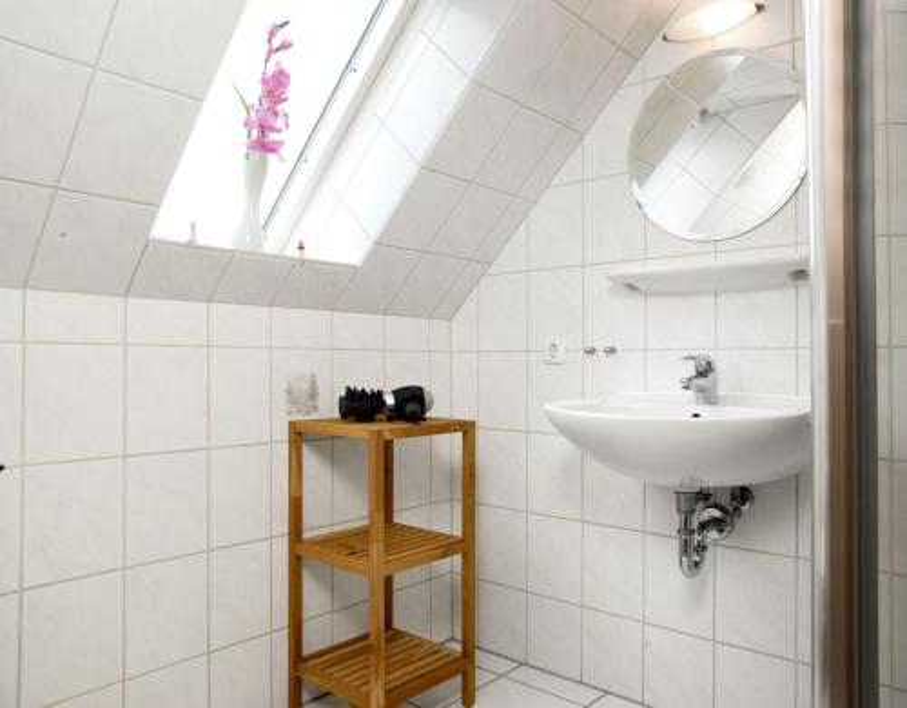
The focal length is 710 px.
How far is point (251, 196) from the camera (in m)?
1.919
